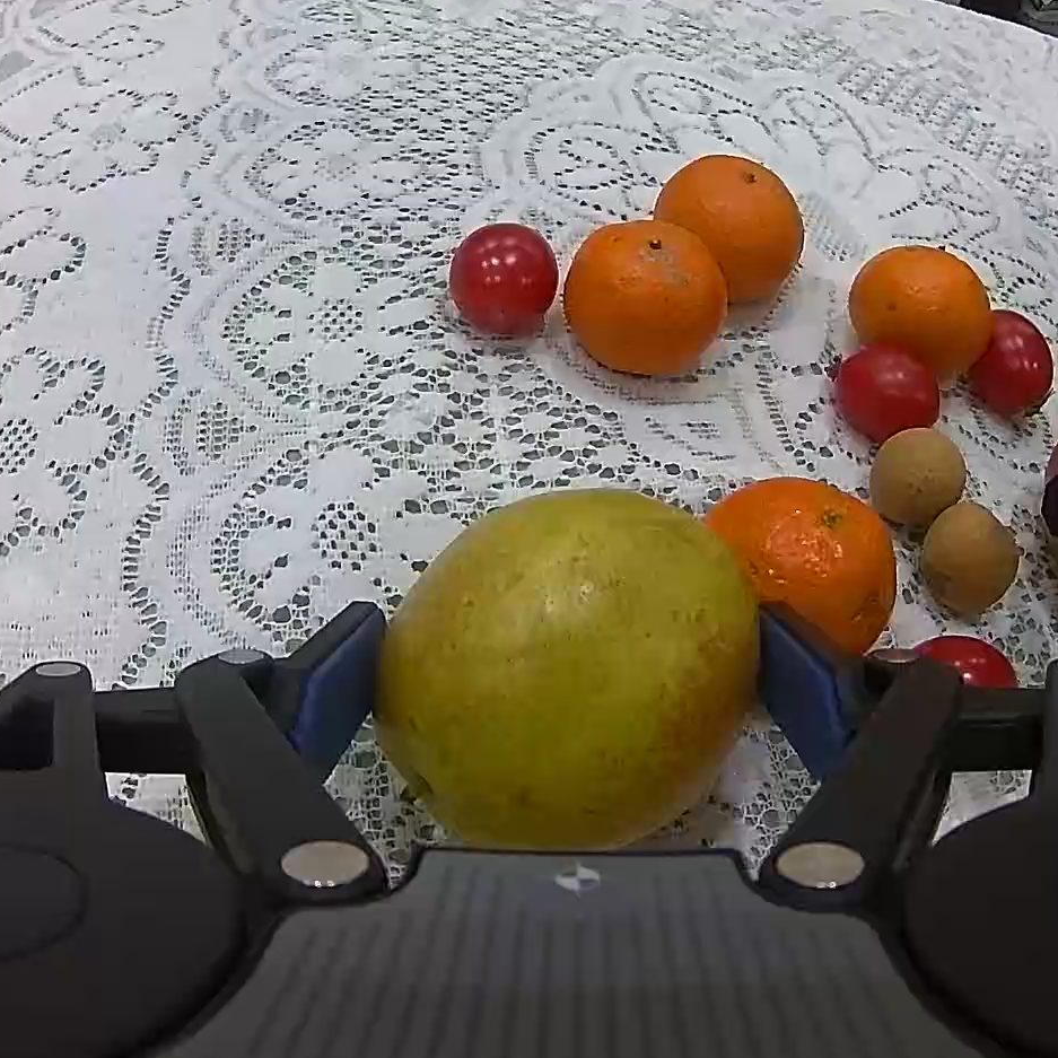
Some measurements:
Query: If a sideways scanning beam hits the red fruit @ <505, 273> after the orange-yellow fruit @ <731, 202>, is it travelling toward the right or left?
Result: left
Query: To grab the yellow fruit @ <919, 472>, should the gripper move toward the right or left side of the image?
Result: right
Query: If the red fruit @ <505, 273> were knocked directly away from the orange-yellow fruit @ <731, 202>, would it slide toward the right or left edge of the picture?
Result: left
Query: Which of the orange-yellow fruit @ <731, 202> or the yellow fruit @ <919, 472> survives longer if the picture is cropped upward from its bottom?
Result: the orange-yellow fruit
